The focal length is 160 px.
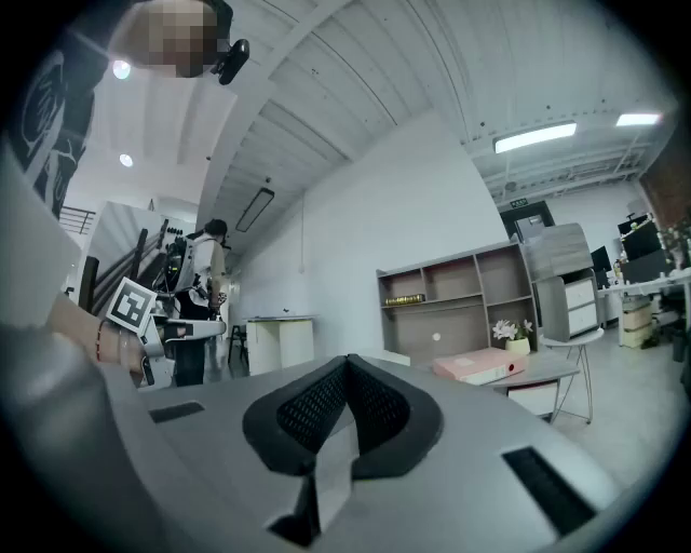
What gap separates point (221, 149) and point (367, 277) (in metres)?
2.138

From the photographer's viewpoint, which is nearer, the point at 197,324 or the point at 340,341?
the point at 197,324

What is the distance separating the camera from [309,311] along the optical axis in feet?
5.915

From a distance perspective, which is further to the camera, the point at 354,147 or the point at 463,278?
the point at 354,147

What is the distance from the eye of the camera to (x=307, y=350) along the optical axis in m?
1.267

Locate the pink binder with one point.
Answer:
[491, 366]

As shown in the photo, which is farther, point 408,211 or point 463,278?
point 408,211

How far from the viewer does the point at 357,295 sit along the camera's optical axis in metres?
1.392

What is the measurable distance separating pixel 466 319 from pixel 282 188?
2.722 metres

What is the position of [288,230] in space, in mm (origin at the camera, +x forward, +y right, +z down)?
(2453, -900, -721)

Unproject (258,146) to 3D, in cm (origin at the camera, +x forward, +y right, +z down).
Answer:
(149.2, -103.0, -153.7)

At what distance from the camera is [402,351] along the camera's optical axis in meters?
1.049

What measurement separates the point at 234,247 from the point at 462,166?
476.8 centimetres

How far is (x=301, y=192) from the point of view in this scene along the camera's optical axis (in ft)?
7.799

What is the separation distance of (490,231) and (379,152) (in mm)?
1330

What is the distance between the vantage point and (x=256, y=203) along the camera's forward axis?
1971 mm

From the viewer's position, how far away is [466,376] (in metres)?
0.406

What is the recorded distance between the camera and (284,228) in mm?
2572
